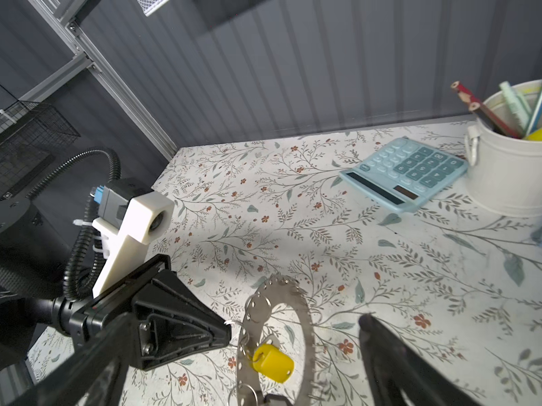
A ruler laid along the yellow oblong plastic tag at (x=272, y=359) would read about 37 mm.
